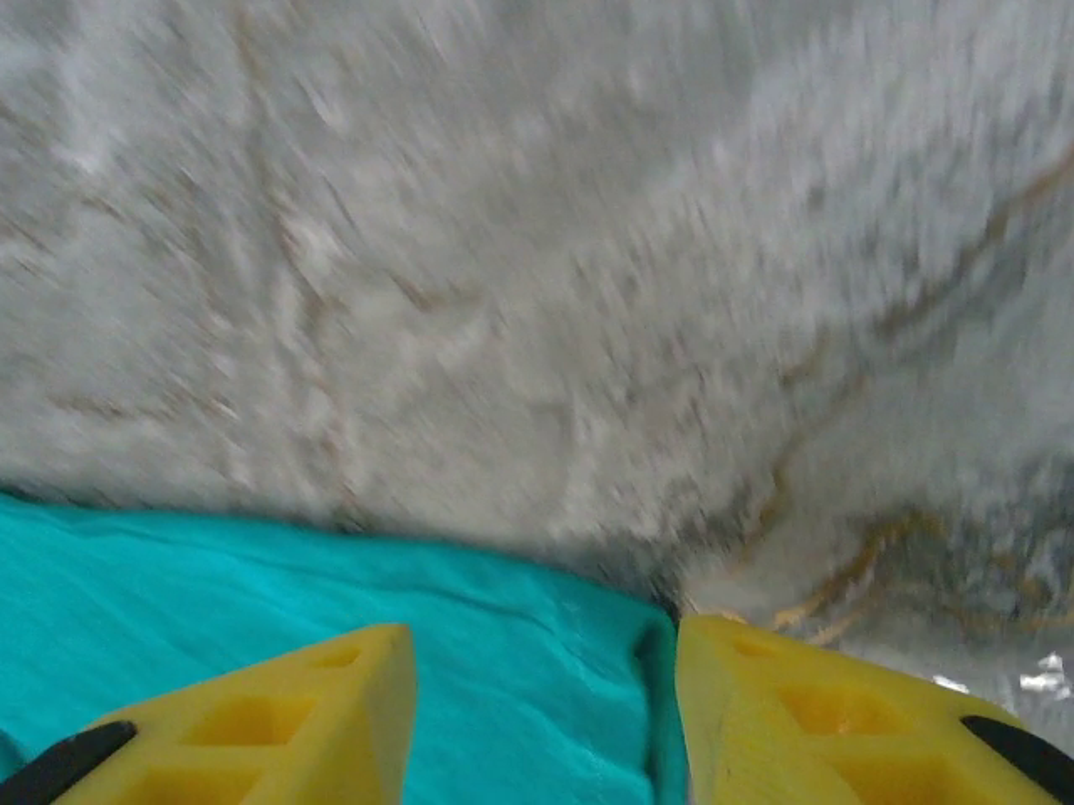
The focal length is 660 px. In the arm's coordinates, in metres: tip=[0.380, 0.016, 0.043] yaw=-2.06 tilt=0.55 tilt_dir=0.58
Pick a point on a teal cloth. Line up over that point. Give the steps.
Teal cloth: at (546, 675)
Where the gripper would land: (615, 578)
Gap right in the picture ≈ -0.014 m
Gap up in the picture ≈ -0.022 m
Picture right, in the arm's axes = (cos(yaw), sin(yaw)) = (cos(-2.06), sin(-2.06)) = (-0.470, -0.883)
Picture up, in the arm's axes = (-sin(yaw), cos(yaw)) = (0.883, -0.470)
Move = gap right × picture right + gap up × picture up = -0.014 × (-0.470, -0.883) + (-0.022) × (0.883, -0.470) = (-0.013, 0.023) m
Goal = tip + move = (0.380, 0.016) + (-0.013, 0.023) = (0.367, 0.039) m
Length of the move = √((-0.013)² + 0.023²) = 0.026 m
Lined up to begin with (within 0.02 m)? 0.026 ≥ 0.02, so no
